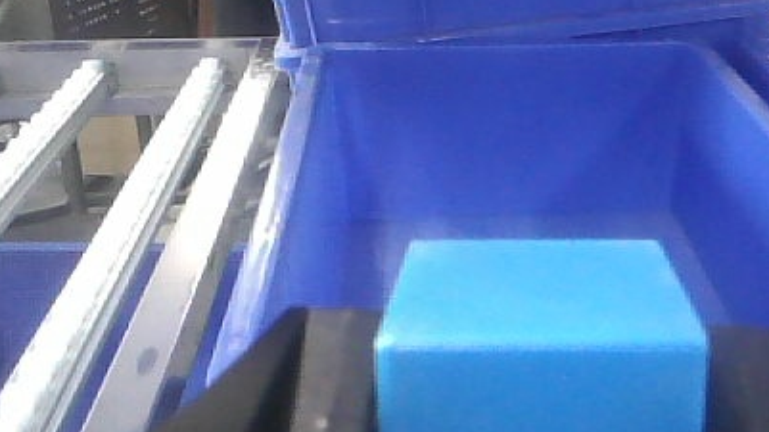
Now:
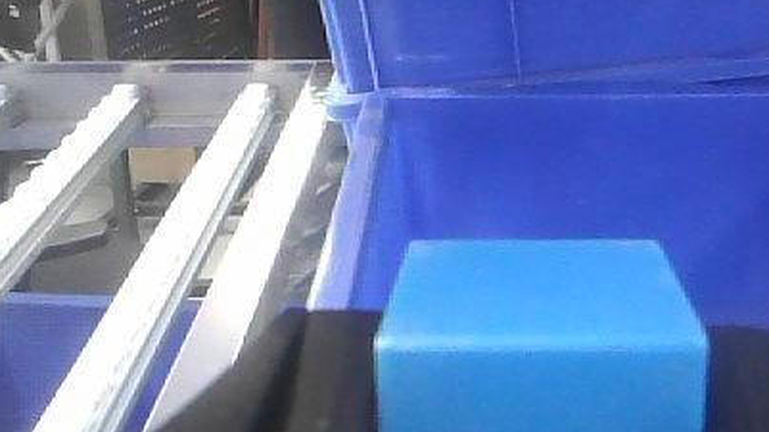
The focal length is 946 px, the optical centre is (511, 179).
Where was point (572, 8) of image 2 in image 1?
out of view
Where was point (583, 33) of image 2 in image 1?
[478, 0]
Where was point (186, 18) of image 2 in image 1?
[129, 14]
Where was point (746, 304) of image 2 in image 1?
[612, 212]
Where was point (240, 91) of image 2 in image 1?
[195, 64]
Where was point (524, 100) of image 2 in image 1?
[432, 52]
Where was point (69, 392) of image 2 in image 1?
[77, 286]
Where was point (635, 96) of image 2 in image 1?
[518, 48]
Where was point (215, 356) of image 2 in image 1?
[195, 249]
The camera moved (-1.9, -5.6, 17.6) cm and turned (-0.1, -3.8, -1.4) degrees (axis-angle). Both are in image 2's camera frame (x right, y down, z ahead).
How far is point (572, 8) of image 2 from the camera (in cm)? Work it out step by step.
In image 1: out of view, so can't triangulate
Estimated depth ≈ 60.8 cm
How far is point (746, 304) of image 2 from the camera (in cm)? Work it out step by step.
In image 1: (612, 212)
Lens distortion: small
Without the rotation = (612, 212) rotated by (0.1, 3.8, 1.4) degrees = (675, 214)
Parallax in y = 214 − 304 = -90 px
Pixels from centre = 214 − 179 = 35 px
Depth = (focal length × move down − pixels from centre × move ahead) ÷ parallax = (946 × (-5.6) − 35 × 17.6) ÷ (-90) = (-5297.6 − 616) ÷ (-90) = -5913.6 ÷ (-90) = 65.7 cm
